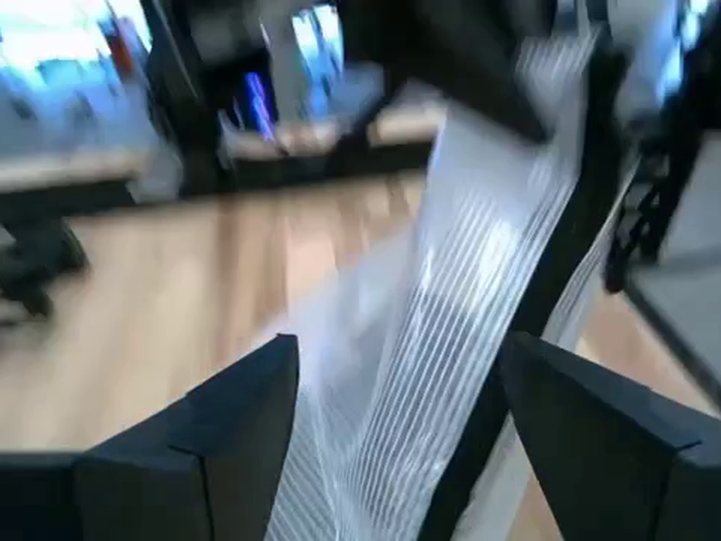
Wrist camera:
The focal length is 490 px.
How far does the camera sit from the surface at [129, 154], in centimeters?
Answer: Close to 68.3 cm.
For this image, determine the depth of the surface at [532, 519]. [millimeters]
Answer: The surface at [532, 519] sits about 267 mm away.
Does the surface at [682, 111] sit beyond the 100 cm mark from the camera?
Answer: Nope
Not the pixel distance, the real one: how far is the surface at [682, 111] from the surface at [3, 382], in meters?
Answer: ~0.744 m
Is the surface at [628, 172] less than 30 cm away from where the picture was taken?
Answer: Yep
